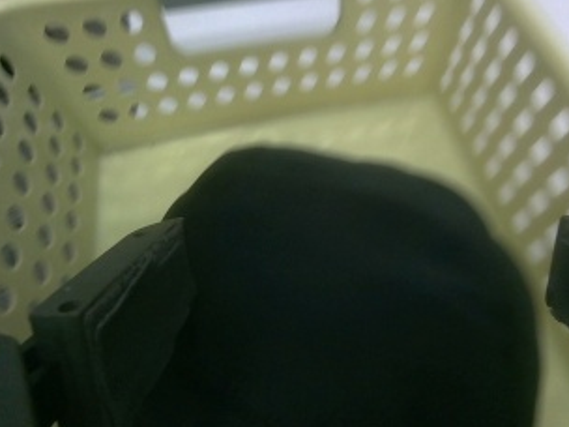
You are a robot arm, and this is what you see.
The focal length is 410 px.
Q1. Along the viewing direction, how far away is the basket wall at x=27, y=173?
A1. 16.7 cm

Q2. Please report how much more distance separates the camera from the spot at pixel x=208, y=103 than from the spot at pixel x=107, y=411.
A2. 15.4 cm

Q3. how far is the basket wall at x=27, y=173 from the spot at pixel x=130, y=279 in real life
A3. 12.1 cm

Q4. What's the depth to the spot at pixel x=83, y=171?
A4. 20.9 cm

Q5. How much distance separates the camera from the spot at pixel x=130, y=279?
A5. 7.4 cm

